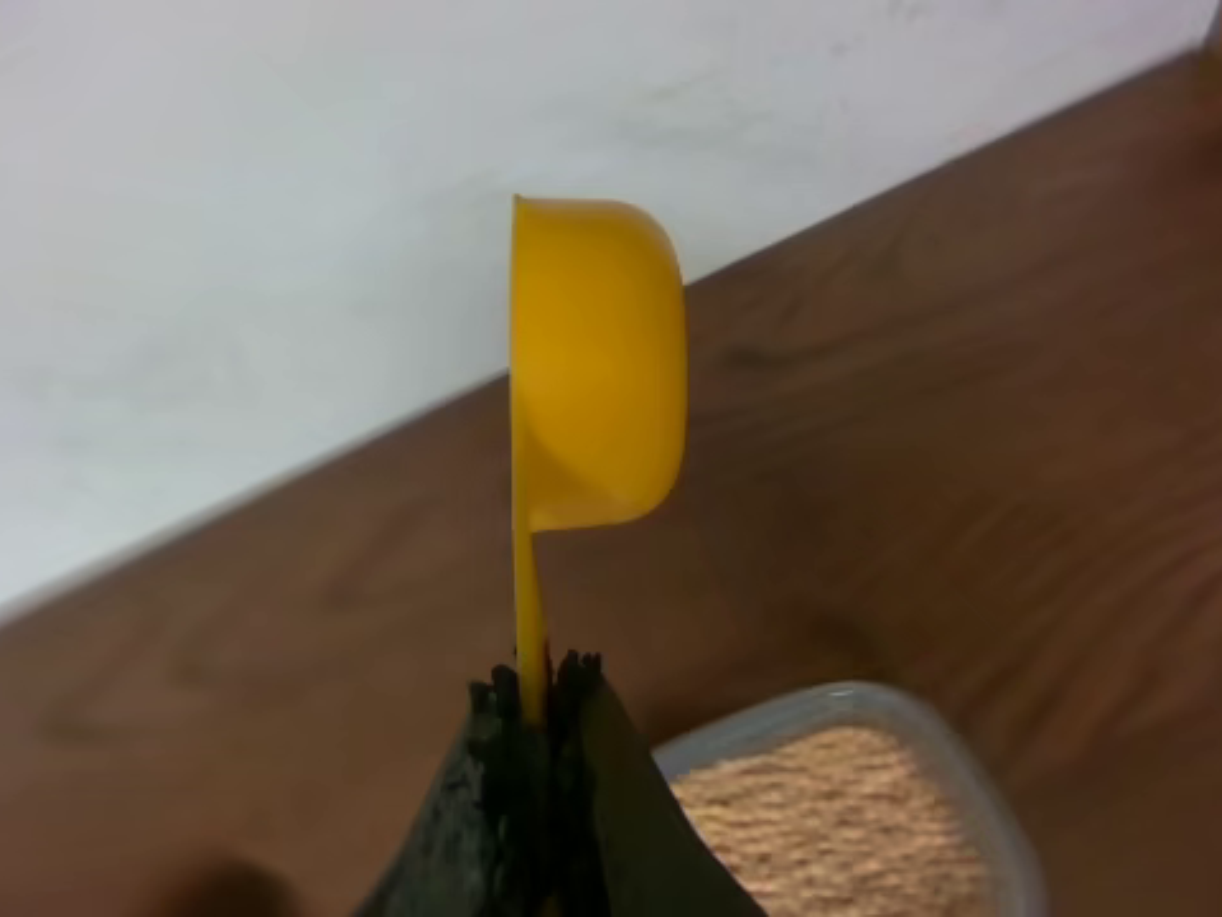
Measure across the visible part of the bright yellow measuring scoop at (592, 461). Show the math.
True span ~ 2.3 cm
Endpoints: (512, 461), (678, 461)
Span in pixels = 678 - 512 = 166 px
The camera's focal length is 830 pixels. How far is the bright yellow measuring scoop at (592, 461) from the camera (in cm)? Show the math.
Depth = focal length * true span / span in pixels = 830 * 2.3 / 166 = 11.5 cm
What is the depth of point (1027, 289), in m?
0.511
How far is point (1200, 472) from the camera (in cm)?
42.9
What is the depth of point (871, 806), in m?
0.355
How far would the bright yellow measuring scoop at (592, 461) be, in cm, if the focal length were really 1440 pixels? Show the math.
Depth = focal length * true span / span in pixels = 1440 * 2.3 / 166 = 20.0 cm
